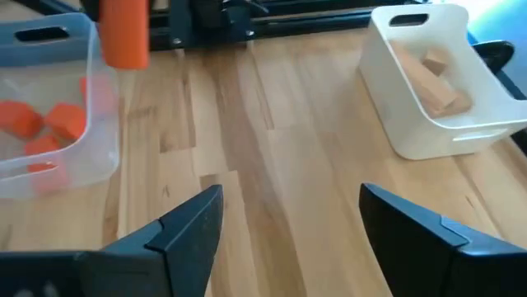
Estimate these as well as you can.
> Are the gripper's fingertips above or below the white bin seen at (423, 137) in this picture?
Below.
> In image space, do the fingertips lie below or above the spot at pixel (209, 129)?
Below.
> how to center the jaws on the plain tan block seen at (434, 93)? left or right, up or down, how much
Right 209 mm; up 0 mm.
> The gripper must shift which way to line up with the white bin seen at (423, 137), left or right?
Right.
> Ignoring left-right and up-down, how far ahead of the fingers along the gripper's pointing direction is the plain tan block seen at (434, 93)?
Roughly 259 mm.
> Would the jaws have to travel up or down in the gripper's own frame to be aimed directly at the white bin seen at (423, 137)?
Down.
